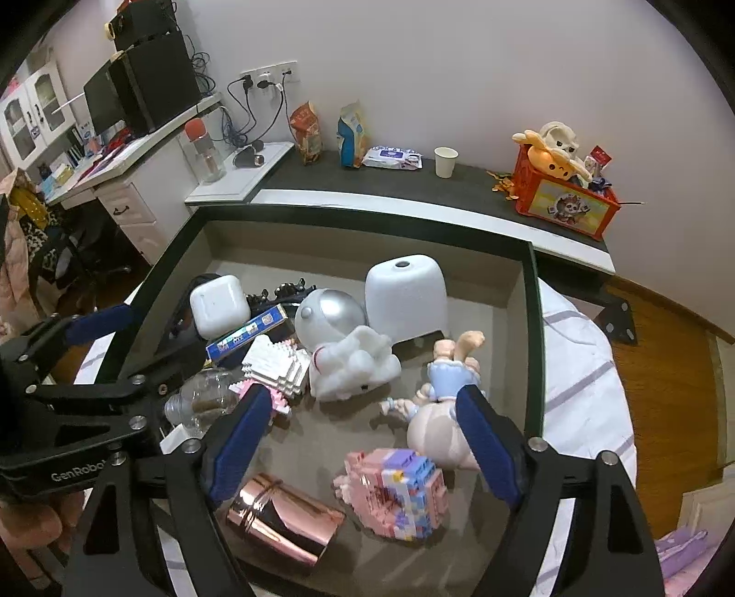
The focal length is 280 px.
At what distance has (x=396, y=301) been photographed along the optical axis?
0.16m

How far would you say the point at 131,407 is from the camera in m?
0.08

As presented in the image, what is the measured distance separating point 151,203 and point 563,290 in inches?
53.19

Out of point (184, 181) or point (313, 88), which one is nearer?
point (313, 88)

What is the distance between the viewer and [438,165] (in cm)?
78.4

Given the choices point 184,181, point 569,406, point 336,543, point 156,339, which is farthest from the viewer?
point 184,181

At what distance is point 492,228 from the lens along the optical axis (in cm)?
68.9

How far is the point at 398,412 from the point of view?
15.4 centimetres

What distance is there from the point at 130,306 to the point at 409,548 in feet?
0.82

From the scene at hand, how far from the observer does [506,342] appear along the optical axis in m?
0.19

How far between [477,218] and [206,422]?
77.4 centimetres

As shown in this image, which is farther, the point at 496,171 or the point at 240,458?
the point at 496,171

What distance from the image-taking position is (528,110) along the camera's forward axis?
0.60 metres

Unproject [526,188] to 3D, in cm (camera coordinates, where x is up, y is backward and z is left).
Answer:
(36.0, -65.3, -46.9)

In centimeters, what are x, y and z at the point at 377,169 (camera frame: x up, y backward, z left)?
(48.1, -85.1, -5.0)

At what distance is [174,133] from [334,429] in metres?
1.08

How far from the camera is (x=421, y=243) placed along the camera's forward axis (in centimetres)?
19.5

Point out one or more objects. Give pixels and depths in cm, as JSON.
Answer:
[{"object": "tray", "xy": [533, 331], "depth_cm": 14.3}, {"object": "pink block model", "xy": [395, 492], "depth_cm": 11.2}]
